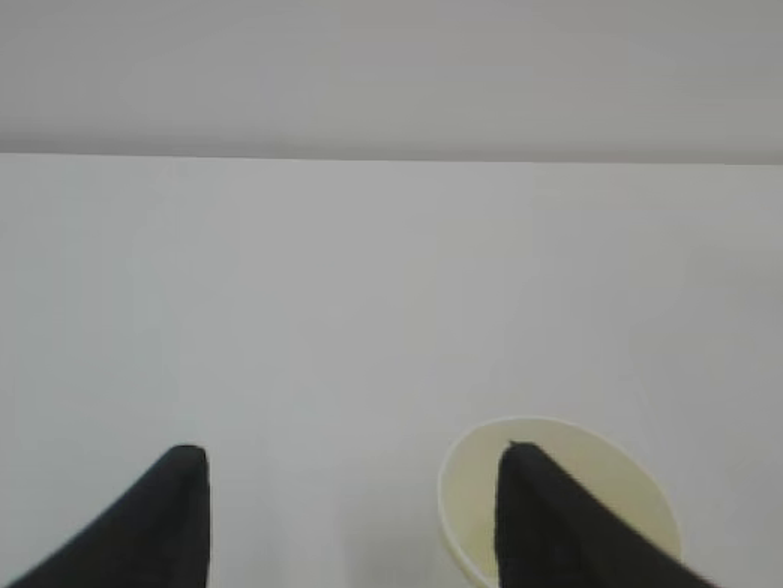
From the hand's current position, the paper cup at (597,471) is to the right.
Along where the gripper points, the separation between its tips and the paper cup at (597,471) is 0.106 m.
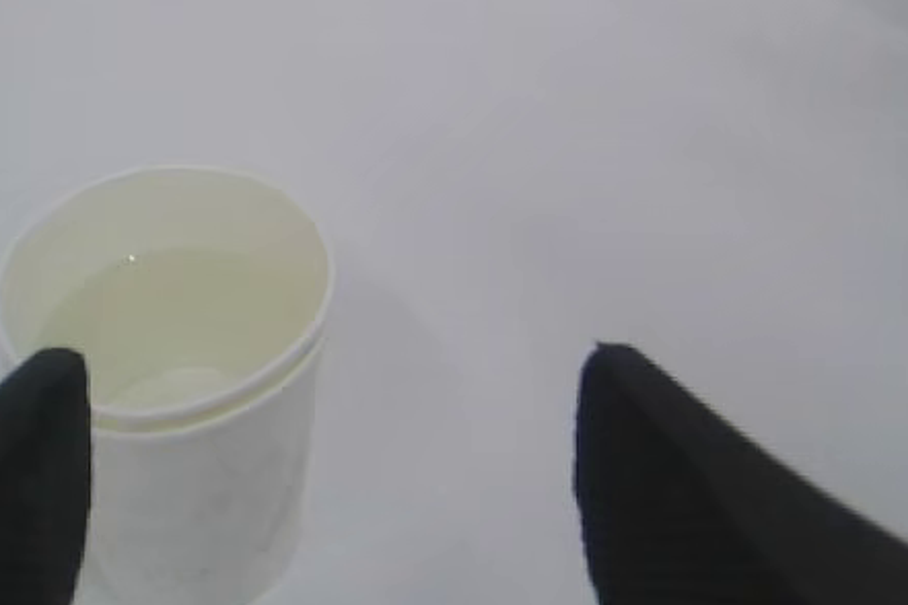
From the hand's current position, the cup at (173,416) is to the left.
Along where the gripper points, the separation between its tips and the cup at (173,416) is 0.051 m.
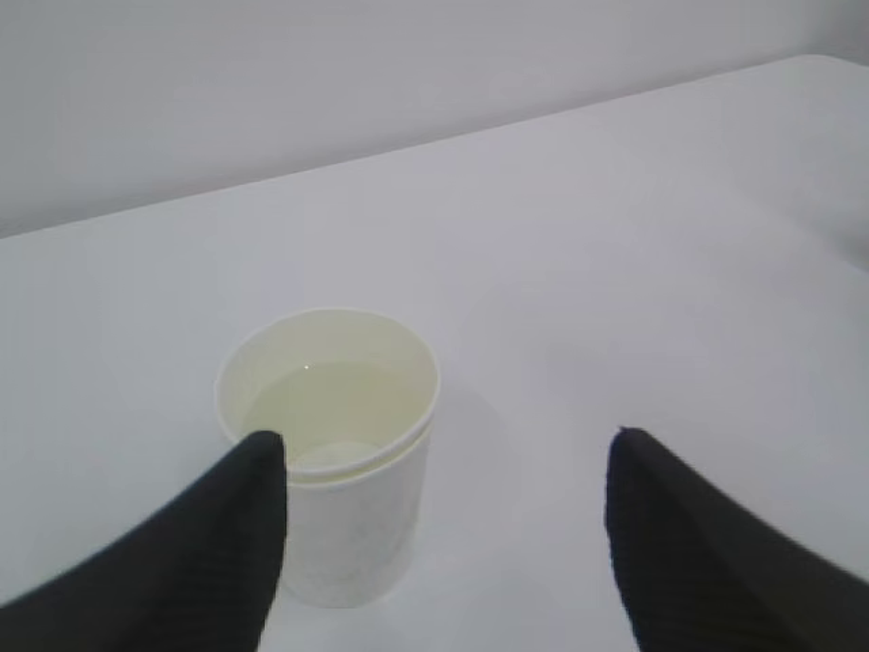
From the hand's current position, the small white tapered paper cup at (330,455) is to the left.
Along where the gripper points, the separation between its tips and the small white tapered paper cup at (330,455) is 0.141 m.
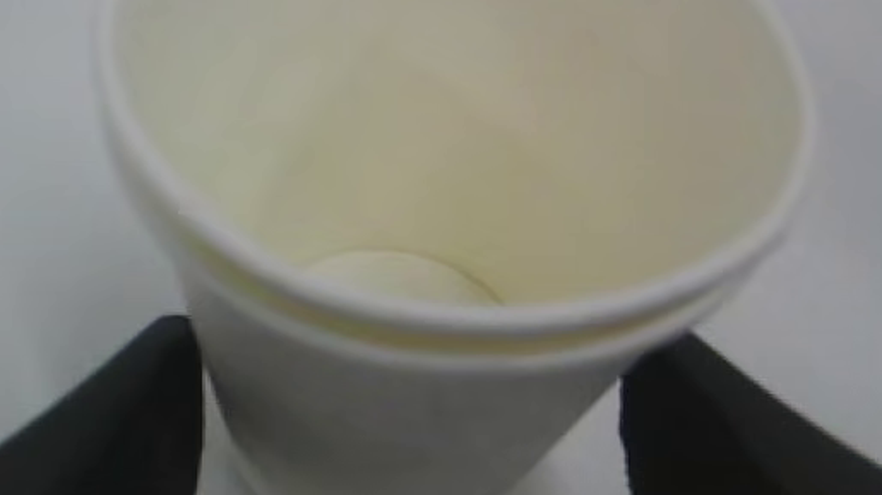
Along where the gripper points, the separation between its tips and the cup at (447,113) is 0.030 m.
